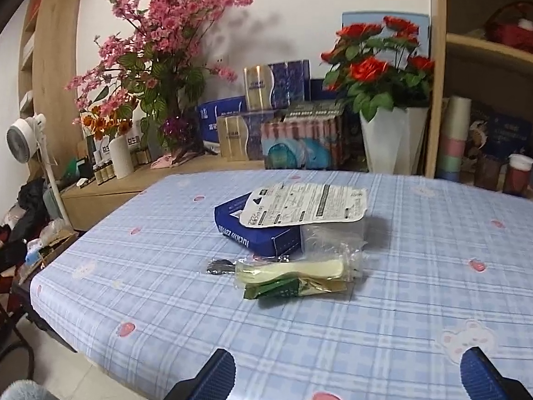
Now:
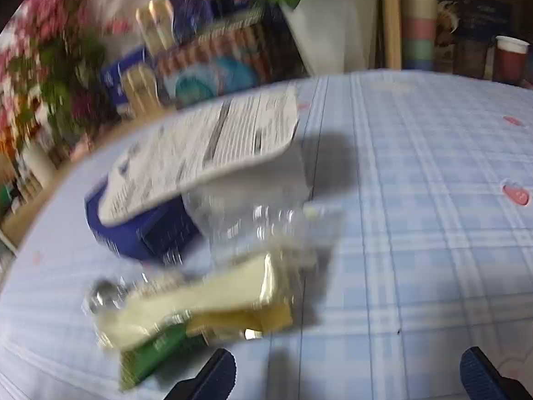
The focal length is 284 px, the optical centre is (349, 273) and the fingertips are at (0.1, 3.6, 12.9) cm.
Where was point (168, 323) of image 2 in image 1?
[289, 274]
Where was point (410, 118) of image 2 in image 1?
[427, 215]
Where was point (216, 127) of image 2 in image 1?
[321, 198]
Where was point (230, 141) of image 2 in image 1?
[331, 208]
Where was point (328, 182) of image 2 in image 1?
[373, 243]
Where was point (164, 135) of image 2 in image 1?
[284, 190]
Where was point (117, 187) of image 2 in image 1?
[253, 210]
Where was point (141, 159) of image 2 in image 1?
[270, 199]
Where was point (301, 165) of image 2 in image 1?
[362, 230]
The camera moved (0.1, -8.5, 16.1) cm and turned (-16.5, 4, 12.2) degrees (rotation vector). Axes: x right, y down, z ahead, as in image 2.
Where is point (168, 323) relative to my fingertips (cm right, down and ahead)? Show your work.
In image 1: (289, 274)
Lens distortion: large, but it mostly cancels out here
Without the rotation = (289, 274) rotated by (16.5, -4, -12.2) degrees = (258, 206)
Parallax in y = 206 − 323 = -117 px
Pixels from centre = 206 − 273 = -67 px
Depth = (focal length × move down − pixels from centre × move ahead) ÷ parallax = (284 × (-8.5) − (-67) × 16.1) ÷ (-117) = (-2414 − (-1078.7)) ÷ (-117) = -1335.3 ÷ (-117) = 11.4 cm
Right of the camera ≈ -8.6 cm
Down from the camera ≈ 2.4 cm
From the fingertips = (right, down, depth) − fingertips = (-8.6, 2.4, 11.4) − (0.1, 3.6, 12.9) = (-8.7, -1.2, -1.5) cm
Would the fingertips close on that exact spot? no
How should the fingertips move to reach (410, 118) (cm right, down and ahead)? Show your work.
In image 1: (427, 215)
Lens distortion: too large to triangulate
Depth by eye ≈ 27.0 cm
Right of the camera ≈ 6.6 cm
Down from the camera ≈ -16.8 cm
From the fingertips = (right, down, depth) − fingertips = (6.6, -16.8, 27.0) − (0.1, 3.6, 12.9) = (6.5, -20.4, 14.1) cm
Would the fingertips close on that exact spot? no
